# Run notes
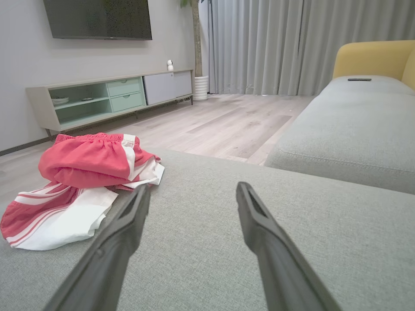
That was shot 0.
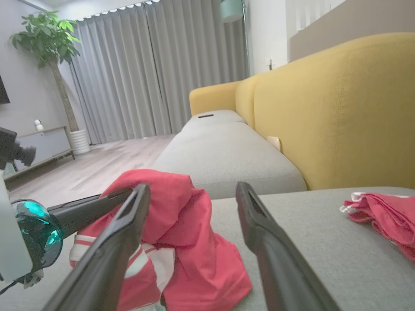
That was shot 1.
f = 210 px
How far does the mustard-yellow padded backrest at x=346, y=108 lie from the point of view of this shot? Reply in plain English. About 546 mm.
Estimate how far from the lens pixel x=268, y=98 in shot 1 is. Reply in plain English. Roughly 1187 mm.
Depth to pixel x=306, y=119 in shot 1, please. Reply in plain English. Approximately 693 mm.
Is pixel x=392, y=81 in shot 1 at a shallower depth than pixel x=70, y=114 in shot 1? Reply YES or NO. YES.
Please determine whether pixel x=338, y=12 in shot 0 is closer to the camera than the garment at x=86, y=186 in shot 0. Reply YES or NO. NO.
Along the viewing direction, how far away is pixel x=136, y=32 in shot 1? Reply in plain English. The camera is 3532 mm from pixel x=136, y=32 in shot 1.
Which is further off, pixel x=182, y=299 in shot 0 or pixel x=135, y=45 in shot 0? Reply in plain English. I'd go with pixel x=135, y=45 in shot 0.
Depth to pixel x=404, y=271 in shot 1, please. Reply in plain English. Depth: 239 mm.
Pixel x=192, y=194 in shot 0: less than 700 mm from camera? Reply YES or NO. YES.
